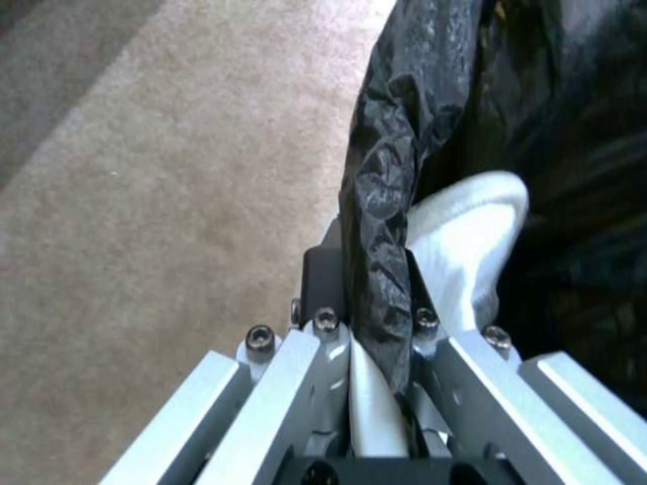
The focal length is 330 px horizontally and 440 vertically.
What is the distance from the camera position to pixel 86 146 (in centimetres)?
42.4

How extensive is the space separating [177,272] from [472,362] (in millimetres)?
390

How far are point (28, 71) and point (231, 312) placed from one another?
14.34 inches

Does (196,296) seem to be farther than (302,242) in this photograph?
No

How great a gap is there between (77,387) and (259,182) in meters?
0.278

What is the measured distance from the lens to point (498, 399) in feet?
0.227

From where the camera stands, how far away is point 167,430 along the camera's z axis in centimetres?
6.7

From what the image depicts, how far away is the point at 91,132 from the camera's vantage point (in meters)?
0.431

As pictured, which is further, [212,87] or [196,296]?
[212,87]

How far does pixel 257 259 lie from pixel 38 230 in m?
0.251

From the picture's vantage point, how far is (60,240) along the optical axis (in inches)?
14.96

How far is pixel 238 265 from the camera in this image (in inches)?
16.87

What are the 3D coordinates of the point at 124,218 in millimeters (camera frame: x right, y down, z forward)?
(-247, -21, 408)

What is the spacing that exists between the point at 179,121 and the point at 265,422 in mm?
477

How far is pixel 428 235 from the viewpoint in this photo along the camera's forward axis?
0.456ft

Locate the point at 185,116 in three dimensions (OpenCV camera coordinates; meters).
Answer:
(-0.200, -0.136, 0.478)

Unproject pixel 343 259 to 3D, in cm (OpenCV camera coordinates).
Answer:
(0.7, 0.5, 11.3)

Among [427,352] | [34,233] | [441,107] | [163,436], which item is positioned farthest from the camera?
[34,233]

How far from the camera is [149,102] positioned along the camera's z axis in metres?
0.469

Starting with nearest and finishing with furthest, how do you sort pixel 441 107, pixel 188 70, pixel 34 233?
pixel 441 107
pixel 34 233
pixel 188 70

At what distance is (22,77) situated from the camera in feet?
1.409

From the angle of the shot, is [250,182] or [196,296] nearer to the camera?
[196,296]

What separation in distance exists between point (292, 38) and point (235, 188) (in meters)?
0.266
